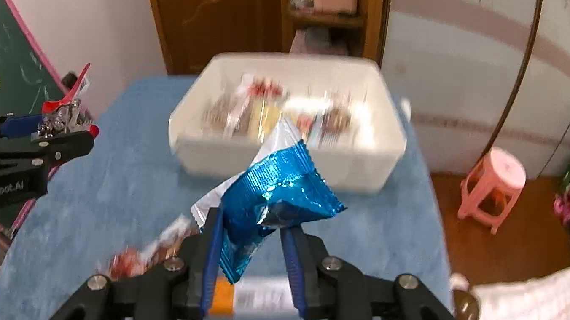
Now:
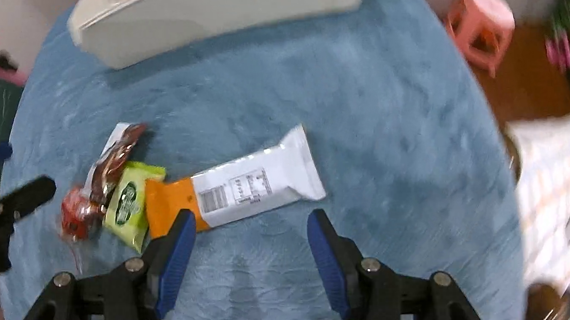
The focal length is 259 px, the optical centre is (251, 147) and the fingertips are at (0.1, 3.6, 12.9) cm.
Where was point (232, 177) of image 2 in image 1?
[261, 291]
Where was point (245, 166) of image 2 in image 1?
[271, 285]
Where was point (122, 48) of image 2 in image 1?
[202, 164]
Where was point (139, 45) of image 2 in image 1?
[216, 168]
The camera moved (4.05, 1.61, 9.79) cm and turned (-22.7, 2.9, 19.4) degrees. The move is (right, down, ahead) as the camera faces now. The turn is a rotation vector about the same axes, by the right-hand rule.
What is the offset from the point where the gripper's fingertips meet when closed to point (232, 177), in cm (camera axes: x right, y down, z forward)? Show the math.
In image 1: (261, 291)
Lens distortion: too large to triangulate
Depth ≈ 16.7 cm
Right of the camera = (x - centre x) × depth / focal length = (232 - 251) × 16.7 / 259 = -1.2 cm
Down from the camera = (y - centre y) × depth / focal length = (177 - 147) × 16.7 / 259 = 1.9 cm
From the fingertips = (right, down, depth) - fingertips = (-1.2, 1.9, 16.7) - (0.1, 3.6, 12.9) = (-1.3, -1.7, 3.8) cm
If I closed now, would that point be between the fingertips? no
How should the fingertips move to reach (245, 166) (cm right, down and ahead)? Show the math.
In image 1: (271, 285)
Lens distortion: too large to triangulate
Depth ≈ 16.8 cm
Right of the camera = (x - centre x) × depth / focal length = (245 - 251) × 16.8 / 259 = -0.4 cm
Down from the camera = (y - centre y) × depth / focal length = (166 - 147) × 16.8 / 259 = 1.2 cm
From the fingertips = (right, down, depth) - fingertips = (-0.4, 1.2, 16.8) - (0.1, 3.6, 12.9) = (-0.5, -2.4, 3.9) cm
If I closed now, would that point be between the fingertips? no
